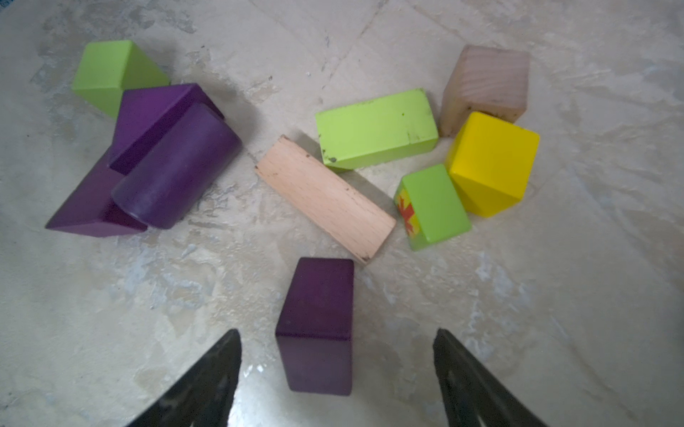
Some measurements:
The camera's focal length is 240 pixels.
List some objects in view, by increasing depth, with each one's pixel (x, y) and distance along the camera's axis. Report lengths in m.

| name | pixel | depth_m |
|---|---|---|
| purple rectangular block | [313, 333] | 0.091 |
| green cube block | [432, 211] | 0.099 |
| yellow cube block | [489, 163] | 0.100 |
| natural wooden cube | [493, 82] | 0.109 |
| natural wooden plank block | [357, 223] | 0.114 |
| purple cylinder block | [165, 184] | 0.116 |
| purple rectangular block | [90, 210] | 0.116 |
| purple rectangular block | [145, 115] | 0.122 |
| green cube block | [376, 131] | 0.124 |
| green cube block | [105, 69] | 0.131 |

